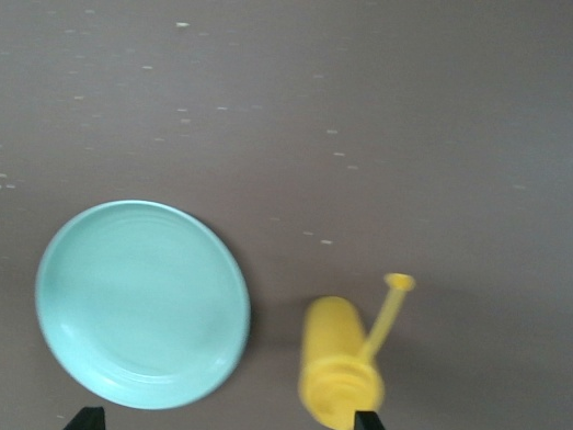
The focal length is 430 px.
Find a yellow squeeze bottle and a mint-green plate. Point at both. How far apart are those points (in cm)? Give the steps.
Yellow squeeze bottle: at (340, 384), depth: about 25.1 cm
Mint-green plate: at (142, 298), depth: about 40.6 cm
Difference across the image: about 16.5 cm
Depth difference = 40.6 - 25.1 = 15.5 cm
Straight-line distance = sqrt(difference across the image^2 + depth difference^2) = sqrt(16.5^2 + 15.5^2) = 22.6 cm
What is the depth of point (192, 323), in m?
0.404
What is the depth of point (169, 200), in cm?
39.0
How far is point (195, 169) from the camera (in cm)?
38.1
